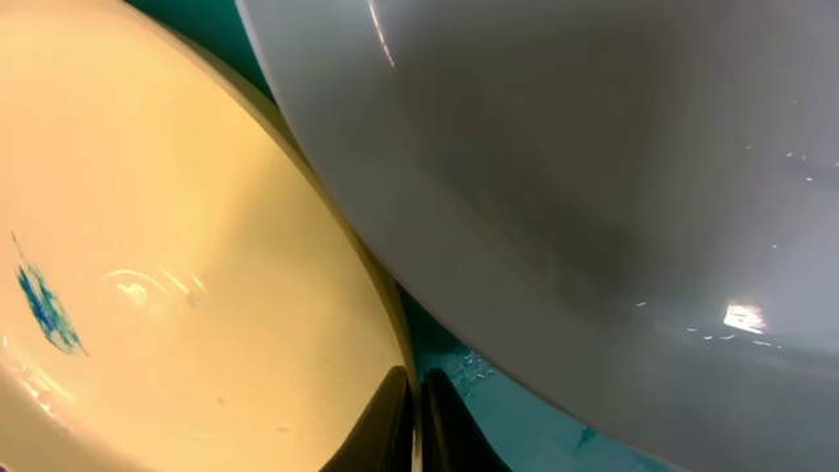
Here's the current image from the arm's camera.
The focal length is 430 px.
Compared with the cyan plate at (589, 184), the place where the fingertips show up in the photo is lower.
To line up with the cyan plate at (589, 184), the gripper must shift right.
